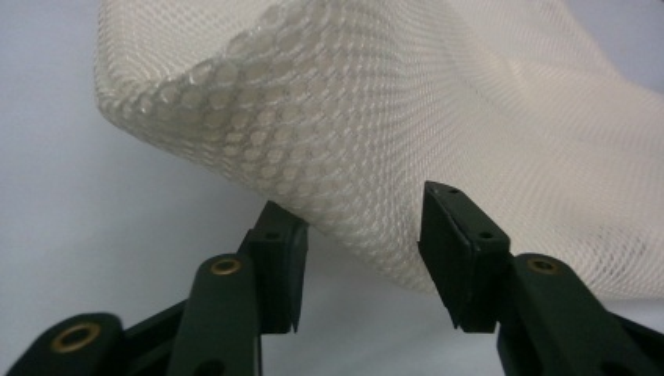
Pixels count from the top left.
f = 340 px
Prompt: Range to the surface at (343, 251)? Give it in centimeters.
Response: 16.9 cm

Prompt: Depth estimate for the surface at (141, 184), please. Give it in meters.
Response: 0.161 m

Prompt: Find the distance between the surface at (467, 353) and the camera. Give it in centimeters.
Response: 15.8 cm

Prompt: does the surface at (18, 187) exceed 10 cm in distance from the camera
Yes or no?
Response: yes

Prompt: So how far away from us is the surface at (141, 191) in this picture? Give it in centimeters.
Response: 15.9 cm

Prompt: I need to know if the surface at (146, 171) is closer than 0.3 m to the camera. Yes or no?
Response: yes

